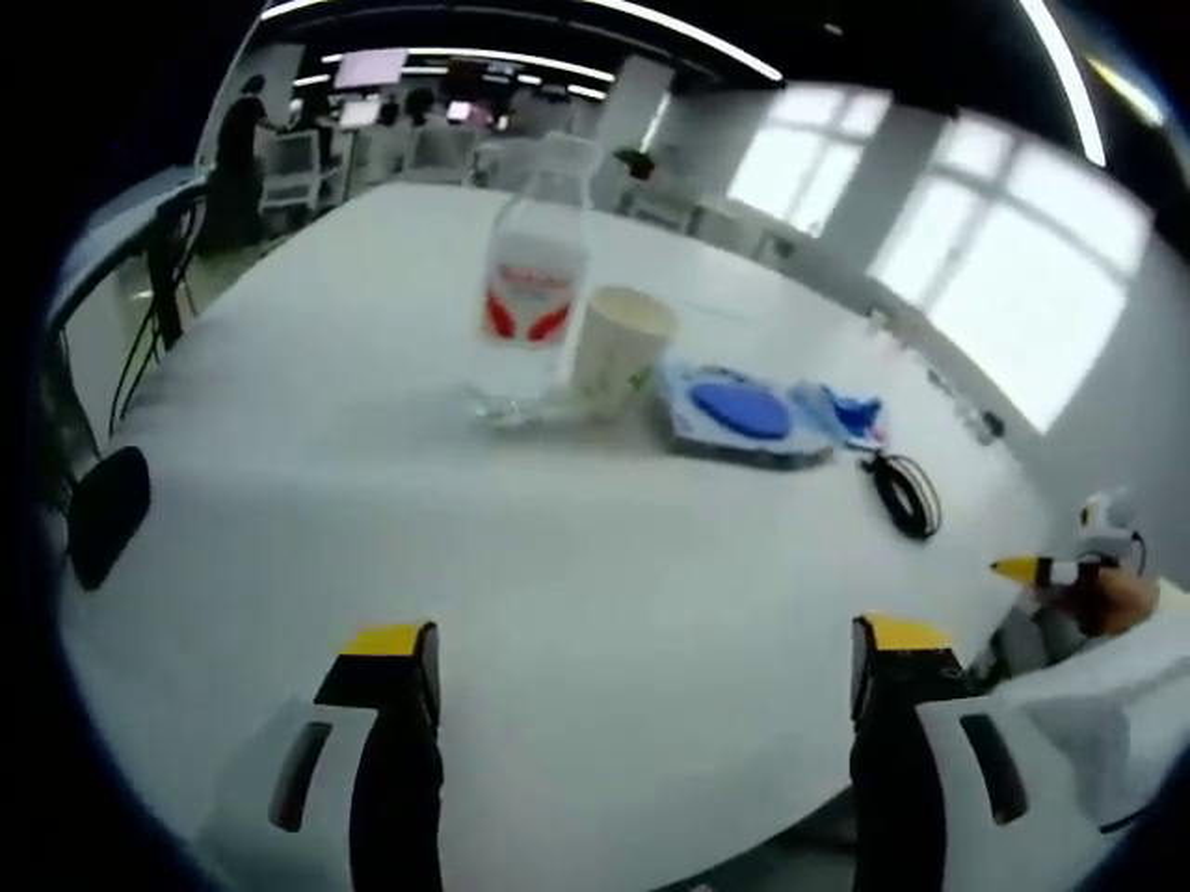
Query: After a horizontal flip of the picture, which one should I tell a viewer is the rightmost, the blue disc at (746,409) or the bottle at (540,251)?
Result: The bottle.
Query: If the gripper always grabs whichever remaining object is closest to the camera, would it grab the blue disc earlier than the paper cup?
Result: No.
Query: If the arm was aimed at the bottle at (540,251) but stopped at the blue disc, on which side of its target did it miss, left or right?
Result: Right.
Query: Which of the blue disc or the bottle at (540,251) leaves more empty space between itself and the top of the image?
Result: The blue disc.
